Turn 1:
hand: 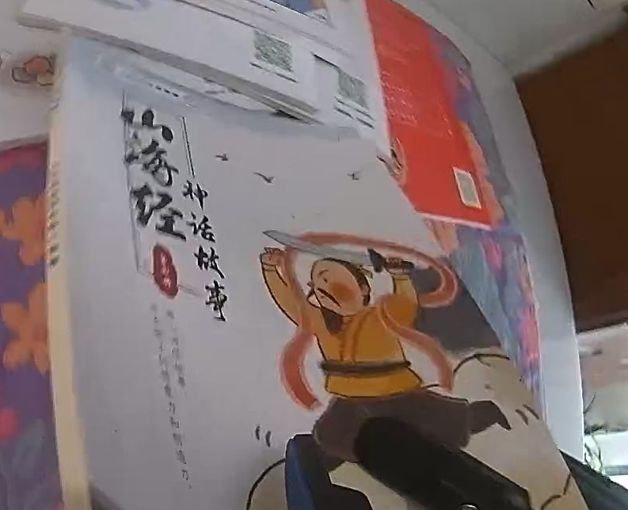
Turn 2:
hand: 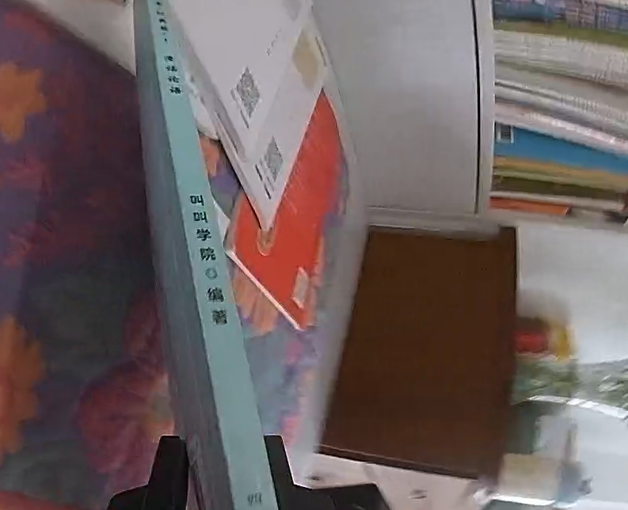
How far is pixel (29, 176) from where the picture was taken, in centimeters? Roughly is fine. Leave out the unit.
16

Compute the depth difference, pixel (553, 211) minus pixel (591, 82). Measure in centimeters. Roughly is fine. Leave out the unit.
17

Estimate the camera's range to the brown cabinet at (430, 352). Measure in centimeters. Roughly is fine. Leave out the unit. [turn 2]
68

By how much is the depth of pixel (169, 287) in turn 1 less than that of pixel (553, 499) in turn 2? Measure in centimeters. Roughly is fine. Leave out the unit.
43

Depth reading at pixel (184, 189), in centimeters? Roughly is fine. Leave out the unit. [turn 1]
19

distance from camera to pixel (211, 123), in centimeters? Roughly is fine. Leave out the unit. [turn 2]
28

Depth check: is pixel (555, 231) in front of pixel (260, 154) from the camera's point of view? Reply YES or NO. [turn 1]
NO

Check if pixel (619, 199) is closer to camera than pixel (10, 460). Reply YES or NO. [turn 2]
NO

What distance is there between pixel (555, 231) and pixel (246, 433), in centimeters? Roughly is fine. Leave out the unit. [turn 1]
56

